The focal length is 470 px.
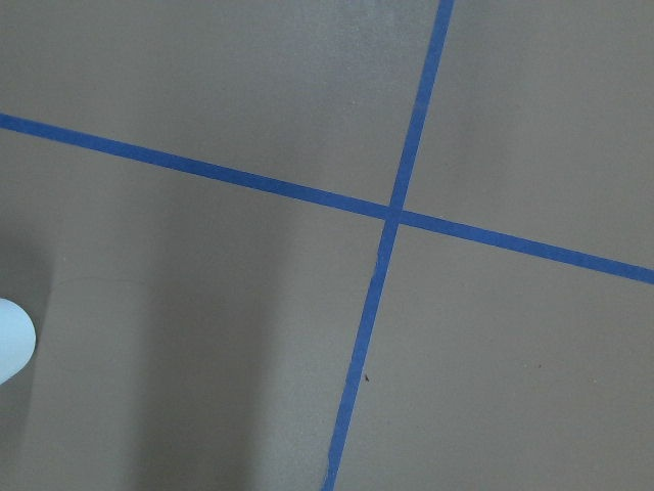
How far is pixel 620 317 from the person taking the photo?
0.34 meters

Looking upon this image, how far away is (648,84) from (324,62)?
0.23 meters

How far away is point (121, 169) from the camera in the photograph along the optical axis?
13.18 inches

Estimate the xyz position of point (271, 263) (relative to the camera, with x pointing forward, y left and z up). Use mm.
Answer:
(337, 40, -14)

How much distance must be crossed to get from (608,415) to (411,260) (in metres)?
0.18

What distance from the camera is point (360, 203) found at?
336mm

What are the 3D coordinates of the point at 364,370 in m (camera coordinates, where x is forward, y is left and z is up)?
(0.340, -0.027, -0.092)

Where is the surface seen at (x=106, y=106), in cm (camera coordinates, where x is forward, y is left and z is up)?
(33.3, 15.6, 9.7)

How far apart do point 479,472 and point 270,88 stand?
0.32 meters

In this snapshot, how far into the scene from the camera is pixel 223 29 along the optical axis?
0.33m

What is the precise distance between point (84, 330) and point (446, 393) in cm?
26.4

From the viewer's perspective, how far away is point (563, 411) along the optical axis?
34.1 cm

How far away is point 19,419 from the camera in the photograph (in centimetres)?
34.1

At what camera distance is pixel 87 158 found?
1.097ft

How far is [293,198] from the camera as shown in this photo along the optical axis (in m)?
0.34

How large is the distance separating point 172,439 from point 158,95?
24.7 cm

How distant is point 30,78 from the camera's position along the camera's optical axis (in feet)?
1.09

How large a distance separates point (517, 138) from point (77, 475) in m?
0.40
